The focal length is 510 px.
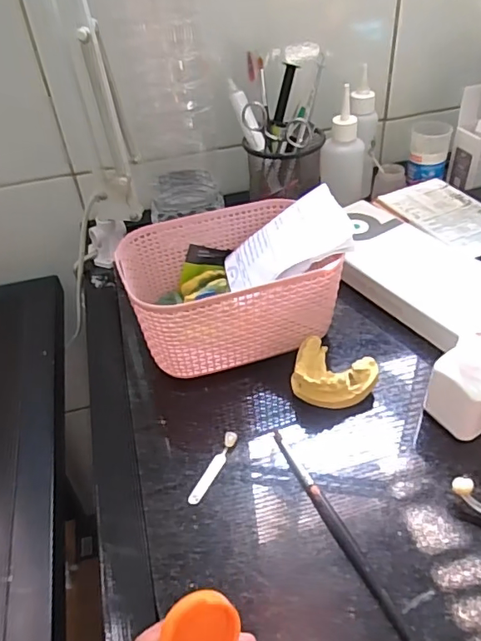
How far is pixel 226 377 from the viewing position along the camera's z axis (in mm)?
423

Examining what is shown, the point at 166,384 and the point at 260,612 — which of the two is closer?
the point at 260,612

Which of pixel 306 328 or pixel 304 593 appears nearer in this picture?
pixel 304 593

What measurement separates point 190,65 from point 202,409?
32.8cm

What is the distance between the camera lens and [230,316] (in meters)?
0.37

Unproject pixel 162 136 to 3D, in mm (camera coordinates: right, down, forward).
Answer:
(-80, -189, 527)

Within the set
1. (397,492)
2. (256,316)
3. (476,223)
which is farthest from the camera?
(476,223)

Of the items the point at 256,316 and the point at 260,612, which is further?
the point at 256,316

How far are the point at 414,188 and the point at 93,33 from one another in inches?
15.00

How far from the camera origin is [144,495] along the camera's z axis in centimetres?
33.7

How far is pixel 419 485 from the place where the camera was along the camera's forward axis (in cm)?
32.9

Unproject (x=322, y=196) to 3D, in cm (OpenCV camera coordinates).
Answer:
(6.9, -10.4, 43.0)

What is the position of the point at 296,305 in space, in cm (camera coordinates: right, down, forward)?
(4.2, -1.2, 38.6)

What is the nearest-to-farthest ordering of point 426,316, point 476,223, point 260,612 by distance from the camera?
point 260,612 < point 426,316 < point 476,223

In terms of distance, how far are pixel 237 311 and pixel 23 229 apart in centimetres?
68.7

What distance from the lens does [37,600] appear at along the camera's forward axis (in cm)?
36.2

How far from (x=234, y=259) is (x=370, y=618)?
0.940ft

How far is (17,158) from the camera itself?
1.01 meters

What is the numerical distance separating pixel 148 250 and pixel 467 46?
519mm

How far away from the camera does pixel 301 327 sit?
40.7 centimetres

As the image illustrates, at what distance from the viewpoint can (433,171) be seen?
0.62 metres

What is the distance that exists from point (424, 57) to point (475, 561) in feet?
1.97

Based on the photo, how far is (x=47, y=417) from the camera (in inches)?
18.63
